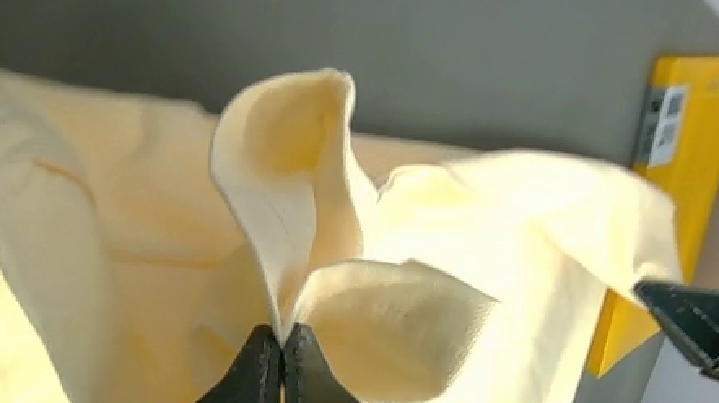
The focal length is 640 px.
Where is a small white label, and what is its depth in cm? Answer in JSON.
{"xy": [672, 109], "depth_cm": 57.4}
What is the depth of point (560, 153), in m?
0.51
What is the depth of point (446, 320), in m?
0.17
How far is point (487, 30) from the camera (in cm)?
41.1
